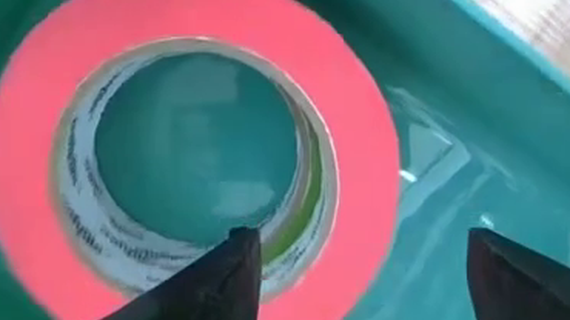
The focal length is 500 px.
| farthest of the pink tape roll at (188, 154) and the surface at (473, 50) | the pink tape roll at (188, 154) |
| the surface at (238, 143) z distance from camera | 189mm |
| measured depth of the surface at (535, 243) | 196mm |
